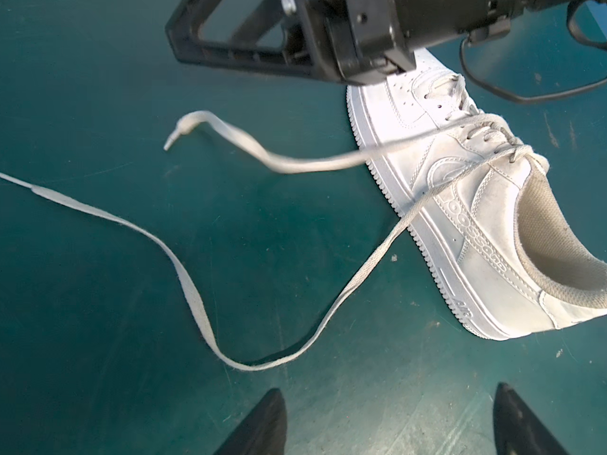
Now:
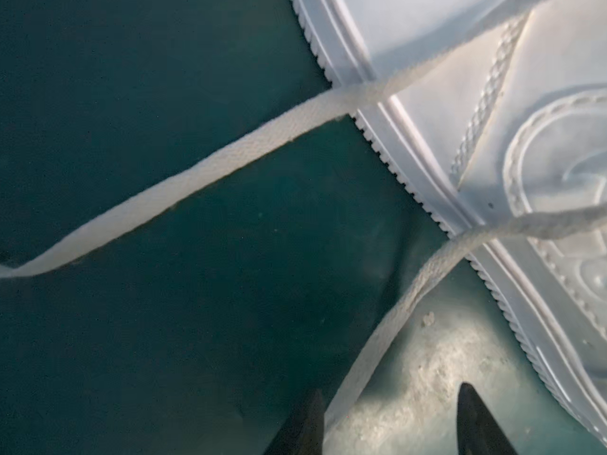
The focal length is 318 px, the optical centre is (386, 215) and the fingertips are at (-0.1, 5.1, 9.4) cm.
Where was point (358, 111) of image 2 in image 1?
[372, 160]
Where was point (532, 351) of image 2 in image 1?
[438, 274]
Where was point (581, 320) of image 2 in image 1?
[451, 227]
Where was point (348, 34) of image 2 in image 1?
[376, 136]
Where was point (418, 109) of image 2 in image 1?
[400, 162]
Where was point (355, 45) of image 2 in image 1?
[379, 140]
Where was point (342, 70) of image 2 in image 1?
[369, 145]
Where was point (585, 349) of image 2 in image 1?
[453, 244]
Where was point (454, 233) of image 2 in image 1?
[404, 213]
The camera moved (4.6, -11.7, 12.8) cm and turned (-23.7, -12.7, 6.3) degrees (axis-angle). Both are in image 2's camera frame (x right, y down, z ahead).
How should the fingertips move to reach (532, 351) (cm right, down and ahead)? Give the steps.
Same point in image 1: (438, 274)
Lens distortion: small
With the camera's turn undone = (438, 274) rotated by (23.7, 12.7, -6.3) degrees = (516, 129)
Shift in y = 129 - 351 = -222 px
Pixels from centre = 129 - 215 = -86 px
Depth = (focal length × move down - pixels from centre × move ahead) / shift = (318 × (-11.7) - (-86) × 12.8) / (-222) = (-3720.6 - (-1100.8)) / (-222) = -2619.8 / (-222) = 11.8 cm
Right of the camera ≈ 5.4 cm
Down from the camera ≈ 4.7 cm
Offset = (right, down, depth) - fingertips = (5.4, 4.7, 11.8) - (-0.1, 5.1, 9.4) = (5.5, -0.4, 2.4) cm
Between the fingers? no
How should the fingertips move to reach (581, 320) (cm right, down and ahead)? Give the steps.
Same point in image 1: (451, 227)
Lens distortion: small
With the camera's turn undone = (451, 227) rotated by (23.7, 12.7, -6.3) degrees = (532, 71)
Shift in y = 71 - 320 = -249 px
Pixels from centre = 71 - 215 = -144 px
Depth = (focal length × move down - pixels from centre × move ahead) / shift = (318 × (-11.7) - (-144) × 12.8) / (-249) = (-3720.6 - (-1843.2)) / (-249) = -1877.4 / (-249) = 7.5 cm
Right of the camera ≈ 4.6 cm
Down from the camera ≈ 2.3 cm
Offset = (right, down, depth) - fingertips = (4.6, 2.3, 7.5) - (-0.1, 5.1, 9.4) = (4.7, -2.8, -1.9) cm
Between the fingers? no
